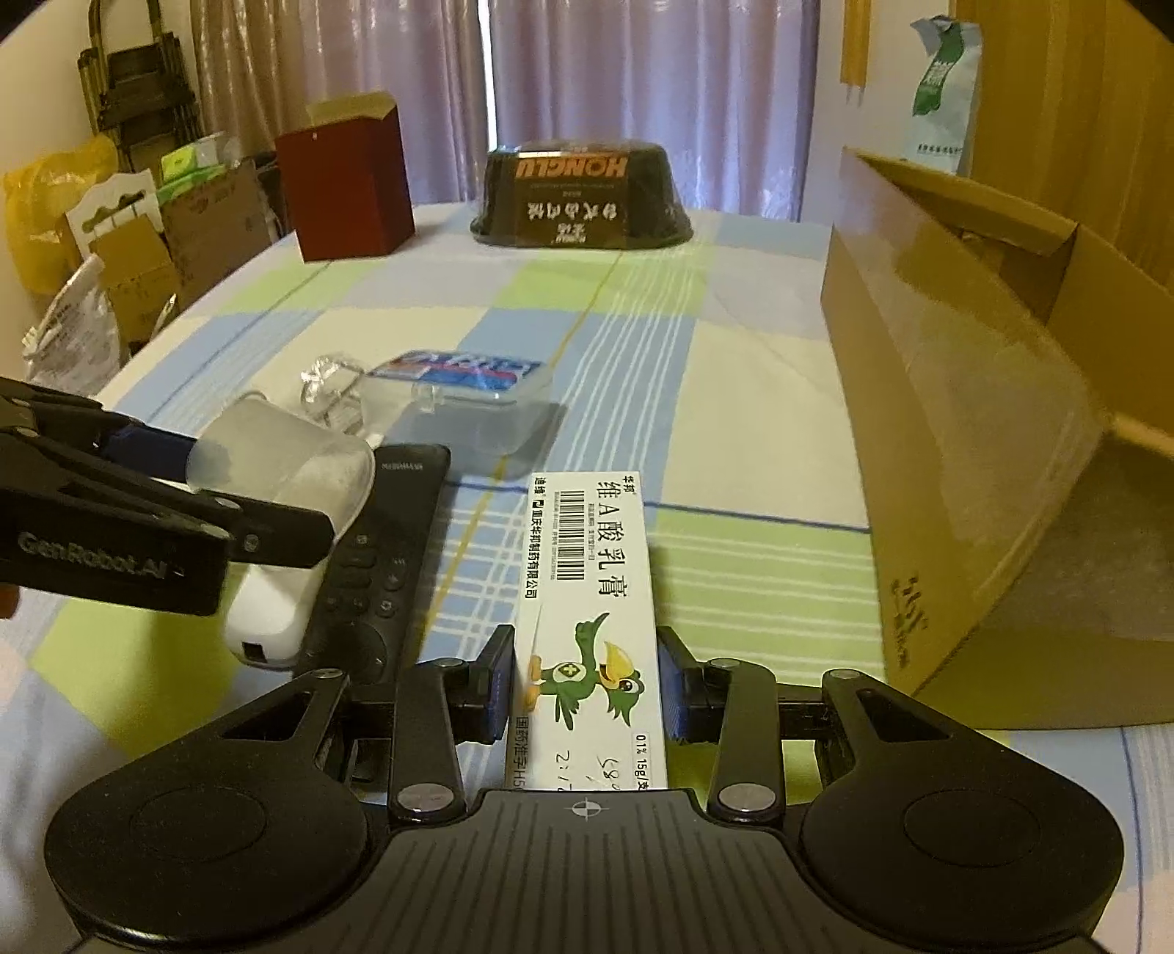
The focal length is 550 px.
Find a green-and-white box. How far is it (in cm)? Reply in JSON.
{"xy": [588, 726], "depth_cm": 11.2}
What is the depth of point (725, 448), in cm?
25.6
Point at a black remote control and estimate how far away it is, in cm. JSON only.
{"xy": [356, 630], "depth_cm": 17.4}
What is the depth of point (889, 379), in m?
0.203
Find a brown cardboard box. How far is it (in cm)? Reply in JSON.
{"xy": [1004, 352], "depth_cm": 10.5}
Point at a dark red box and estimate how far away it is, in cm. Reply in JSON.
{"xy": [344, 177], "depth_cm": 39.7}
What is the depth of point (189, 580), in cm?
9.0
